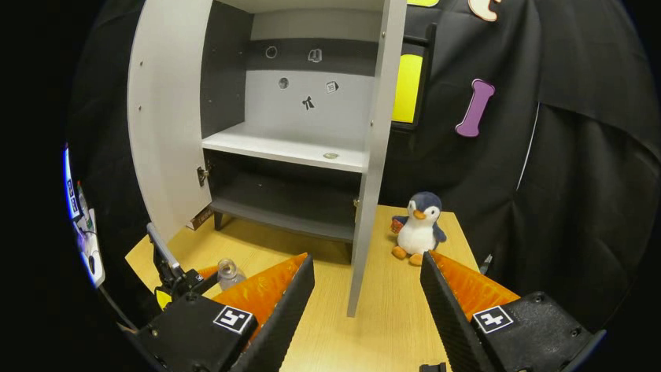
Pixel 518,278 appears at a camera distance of 0.928 m.
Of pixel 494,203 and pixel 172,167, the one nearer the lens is pixel 172,167.
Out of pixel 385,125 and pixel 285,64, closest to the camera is pixel 385,125.
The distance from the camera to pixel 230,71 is 0.584 m.
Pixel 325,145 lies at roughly 0.567 m from the camera.
